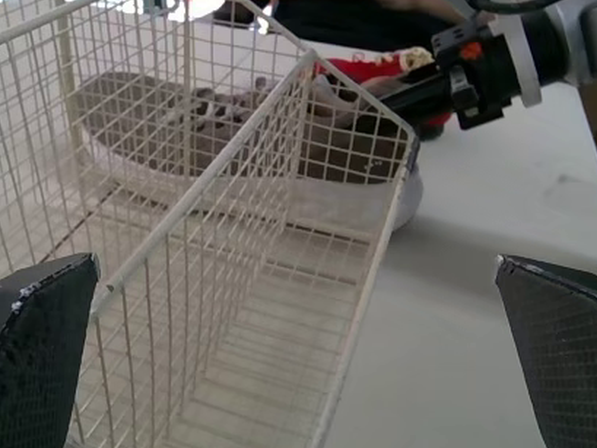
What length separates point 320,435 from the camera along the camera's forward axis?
15.7cm

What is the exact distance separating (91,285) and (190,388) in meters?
0.216

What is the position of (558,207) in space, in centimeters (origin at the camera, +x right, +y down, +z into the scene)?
(21.3, -1.3, 49.4)

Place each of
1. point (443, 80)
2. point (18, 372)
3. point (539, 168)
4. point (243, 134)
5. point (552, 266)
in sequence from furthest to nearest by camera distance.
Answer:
point (539, 168), point (443, 80), point (243, 134), point (552, 266), point (18, 372)

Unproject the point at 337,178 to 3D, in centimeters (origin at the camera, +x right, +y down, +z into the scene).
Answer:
(2.4, -2.9, 37.5)

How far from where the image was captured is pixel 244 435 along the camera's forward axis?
28.0cm

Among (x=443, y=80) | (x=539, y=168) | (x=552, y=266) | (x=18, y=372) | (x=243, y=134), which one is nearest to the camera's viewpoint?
(x=18, y=372)

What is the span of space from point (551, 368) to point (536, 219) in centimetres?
41.6

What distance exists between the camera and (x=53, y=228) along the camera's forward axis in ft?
1.255

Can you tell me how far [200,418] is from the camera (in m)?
0.284

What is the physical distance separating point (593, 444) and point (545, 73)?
12.95 inches

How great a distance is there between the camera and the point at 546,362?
0.089 m

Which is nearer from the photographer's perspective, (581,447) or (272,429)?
(581,447)

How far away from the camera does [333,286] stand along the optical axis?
1.238 feet

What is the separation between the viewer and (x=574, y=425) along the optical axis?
8.2cm

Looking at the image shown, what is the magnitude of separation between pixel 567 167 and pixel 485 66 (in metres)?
0.242

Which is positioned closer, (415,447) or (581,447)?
(581,447)

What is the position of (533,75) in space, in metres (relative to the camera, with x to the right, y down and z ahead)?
(0.137, -0.088, 0.351)

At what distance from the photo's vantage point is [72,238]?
0.377m

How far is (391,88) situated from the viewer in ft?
1.282

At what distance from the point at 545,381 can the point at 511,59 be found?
1.001 ft

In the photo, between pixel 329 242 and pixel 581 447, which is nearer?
pixel 581 447

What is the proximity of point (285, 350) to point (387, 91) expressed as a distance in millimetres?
185
